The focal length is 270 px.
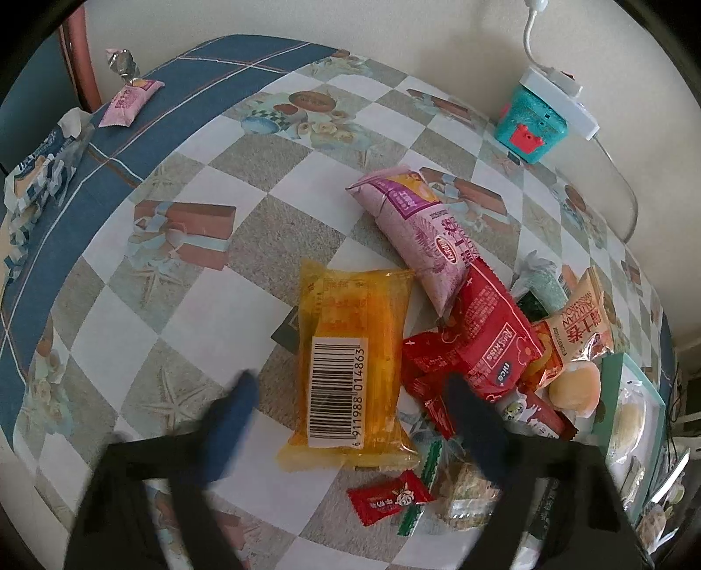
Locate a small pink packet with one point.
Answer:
(129, 103)

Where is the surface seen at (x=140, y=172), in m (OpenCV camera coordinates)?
(-0.186, -0.115, 0.165)

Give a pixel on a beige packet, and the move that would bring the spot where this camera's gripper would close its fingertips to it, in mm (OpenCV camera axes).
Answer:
(578, 325), offset (150, -19, -3)

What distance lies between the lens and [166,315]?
0.14 m

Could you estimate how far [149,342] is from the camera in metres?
0.13

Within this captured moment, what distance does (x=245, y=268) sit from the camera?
0.16m

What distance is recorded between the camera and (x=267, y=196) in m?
0.18

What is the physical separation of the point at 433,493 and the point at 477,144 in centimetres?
34.2

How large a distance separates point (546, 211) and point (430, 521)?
0.33m

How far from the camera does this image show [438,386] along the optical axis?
0.459 ft

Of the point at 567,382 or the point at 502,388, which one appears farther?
the point at 567,382

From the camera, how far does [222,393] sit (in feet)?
0.44

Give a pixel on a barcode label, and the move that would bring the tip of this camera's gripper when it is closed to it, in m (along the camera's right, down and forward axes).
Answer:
(355,364), offset (0.003, -0.008, -0.019)

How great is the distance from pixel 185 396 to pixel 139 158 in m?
0.22

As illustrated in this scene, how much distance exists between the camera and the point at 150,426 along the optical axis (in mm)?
115

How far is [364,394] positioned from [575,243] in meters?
0.33

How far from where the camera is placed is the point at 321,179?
7.49 inches

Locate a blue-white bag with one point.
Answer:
(44, 162)

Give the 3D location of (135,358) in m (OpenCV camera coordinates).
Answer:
(-0.133, 0.035, 0.126)

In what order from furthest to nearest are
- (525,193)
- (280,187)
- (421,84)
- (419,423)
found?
1. (421,84)
2. (525,193)
3. (280,187)
4. (419,423)

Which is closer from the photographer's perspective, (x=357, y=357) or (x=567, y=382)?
(x=357, y=357)
